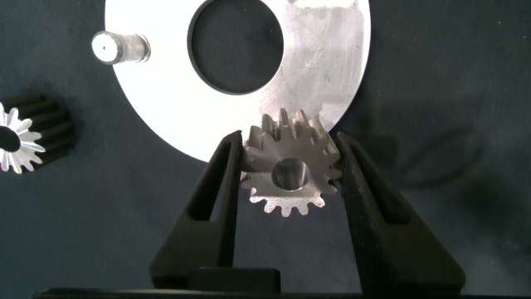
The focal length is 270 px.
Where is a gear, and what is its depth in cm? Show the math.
Location: (36, 125)
Endpoints: (37, 95), (37, 165)
Apparent size = 165 − 95 = 70 px
Actual size ≈ 4.2 cm
Distance = focal length × actual size / apparent size = 270 × 4.2 / 70 = 16.2 cm
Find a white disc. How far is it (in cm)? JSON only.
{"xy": [192, 113], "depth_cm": 15.5}
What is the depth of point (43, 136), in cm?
14.8
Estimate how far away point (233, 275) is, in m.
0.061
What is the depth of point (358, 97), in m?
0.152
